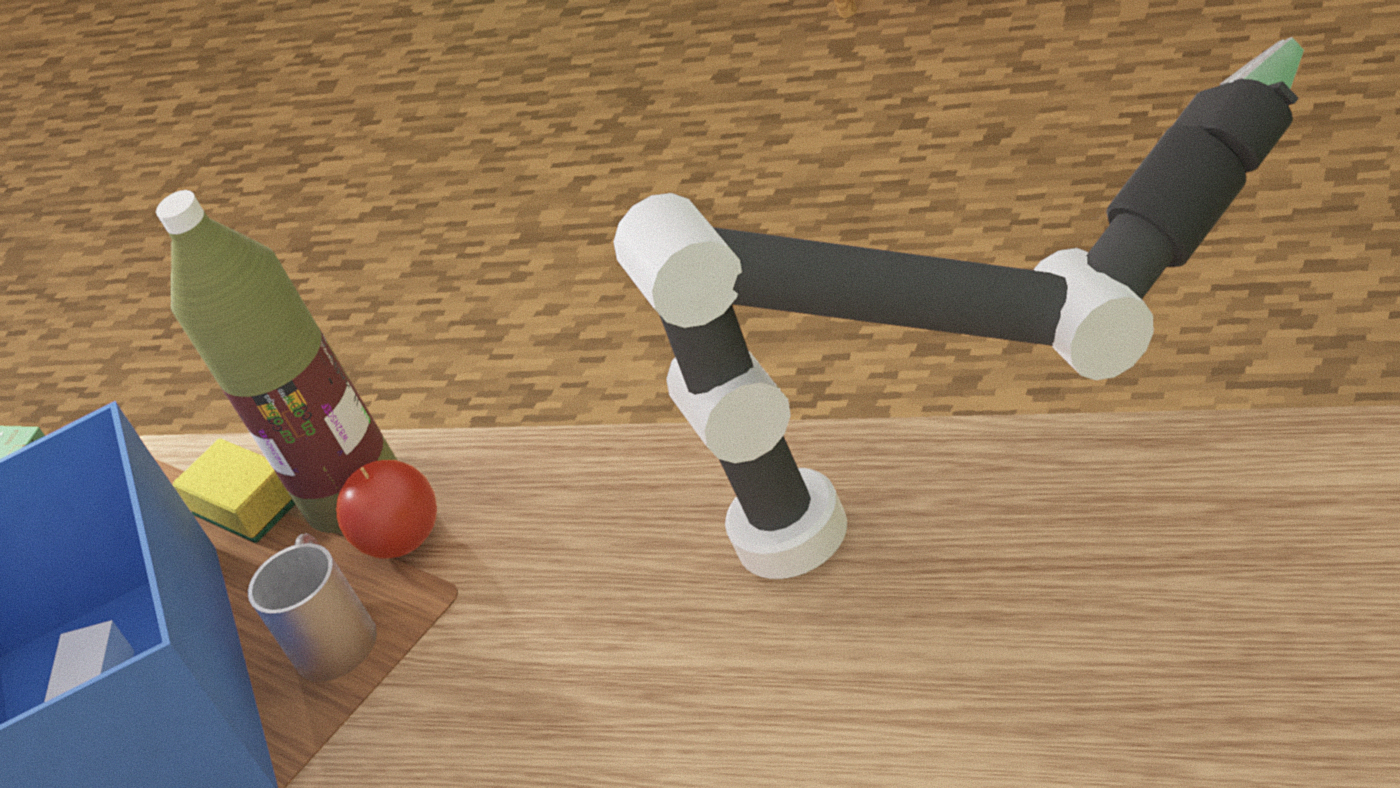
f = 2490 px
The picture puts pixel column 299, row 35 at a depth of 4.28 meters.
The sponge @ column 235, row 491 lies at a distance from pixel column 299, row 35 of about 2.40 meters.
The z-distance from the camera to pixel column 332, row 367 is 1.92 meters.
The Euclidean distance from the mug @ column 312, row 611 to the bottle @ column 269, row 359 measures 0.20 meters.
